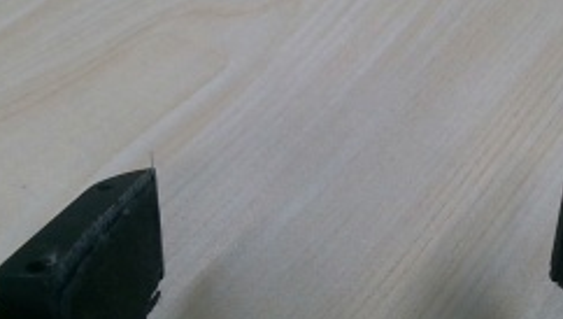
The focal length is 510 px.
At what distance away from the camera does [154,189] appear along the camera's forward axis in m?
0.092

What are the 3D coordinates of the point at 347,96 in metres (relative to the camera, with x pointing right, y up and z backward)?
(0.019, 0.018, -0.141)

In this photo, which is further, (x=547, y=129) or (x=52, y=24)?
(x=52, y=24)

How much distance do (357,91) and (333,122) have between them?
1.2 cm

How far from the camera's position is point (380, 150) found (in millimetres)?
132

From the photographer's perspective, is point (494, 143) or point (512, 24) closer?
point (494, 143)

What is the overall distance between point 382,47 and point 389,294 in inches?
2.89

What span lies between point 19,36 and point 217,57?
0.060m

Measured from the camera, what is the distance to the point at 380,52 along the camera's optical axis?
0.148 m

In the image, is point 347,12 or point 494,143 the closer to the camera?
point 494,143

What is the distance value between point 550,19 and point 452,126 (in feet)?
0.176

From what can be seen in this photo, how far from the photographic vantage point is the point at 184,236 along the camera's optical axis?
12.3 centimetres

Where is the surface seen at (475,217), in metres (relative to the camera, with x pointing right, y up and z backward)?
(0.048, -0.014, -0.122)

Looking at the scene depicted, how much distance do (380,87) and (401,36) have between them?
2.1cm

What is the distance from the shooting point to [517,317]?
0.110m

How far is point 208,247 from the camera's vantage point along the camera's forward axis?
0.398 feet

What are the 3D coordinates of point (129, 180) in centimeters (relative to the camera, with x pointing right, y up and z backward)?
(-2.6, -0.4, -8.9)

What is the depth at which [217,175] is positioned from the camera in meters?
0.131

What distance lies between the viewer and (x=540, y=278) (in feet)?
0.374

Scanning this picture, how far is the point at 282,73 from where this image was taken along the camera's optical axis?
146 millimetres

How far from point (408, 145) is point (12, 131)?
0.106 meters
